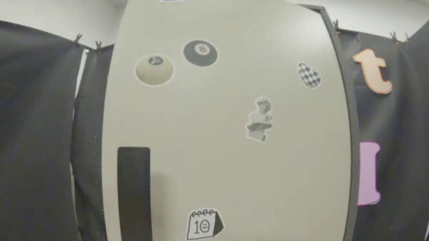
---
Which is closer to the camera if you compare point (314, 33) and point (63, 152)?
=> Point (314, 33)
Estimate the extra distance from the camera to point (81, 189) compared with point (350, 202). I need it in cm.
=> 64.5 cm
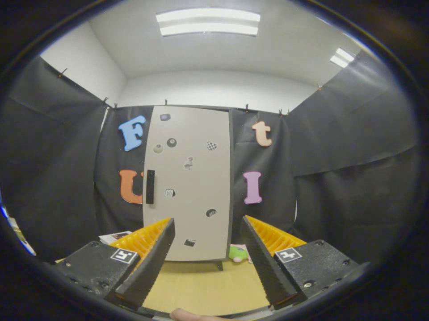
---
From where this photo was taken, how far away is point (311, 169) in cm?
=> 103.7 cm
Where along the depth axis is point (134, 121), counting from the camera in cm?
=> 122.1 cm
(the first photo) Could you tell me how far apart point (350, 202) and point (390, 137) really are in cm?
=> 78.1 cm
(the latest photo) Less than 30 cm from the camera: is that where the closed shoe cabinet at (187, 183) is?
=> Nope
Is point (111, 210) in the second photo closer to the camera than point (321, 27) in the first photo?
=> Nope
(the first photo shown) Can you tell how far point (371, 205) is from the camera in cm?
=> 74.5 cm
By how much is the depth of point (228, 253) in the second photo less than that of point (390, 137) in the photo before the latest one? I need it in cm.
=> 27.3 cm
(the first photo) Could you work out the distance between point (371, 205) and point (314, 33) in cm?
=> 86.5 cm
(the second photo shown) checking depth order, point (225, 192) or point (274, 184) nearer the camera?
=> Point (225, 192)
